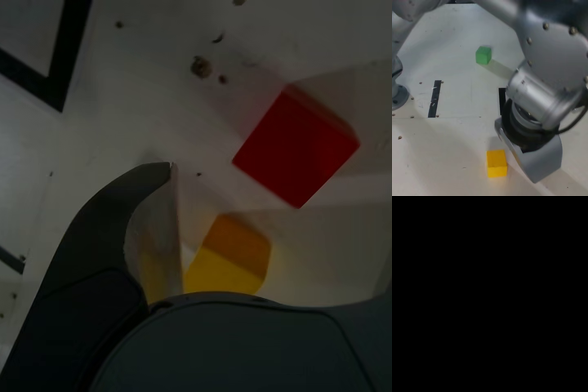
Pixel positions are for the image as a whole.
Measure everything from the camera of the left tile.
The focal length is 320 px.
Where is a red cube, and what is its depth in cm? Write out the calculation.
Pixel: (296, 147)
Opposite edges: (260, 122), (332, 174)
Size in the image = sqrt((332 - 260)^2 + (174 - 122)^2) = 89 px
True size: about 3.9 cm
Depth = focal length * true size / size in the image = 320 * 3.9 / 89 = 14.0 cm
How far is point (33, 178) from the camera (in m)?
0.262
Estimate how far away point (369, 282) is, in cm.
19.2
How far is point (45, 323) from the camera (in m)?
0.064
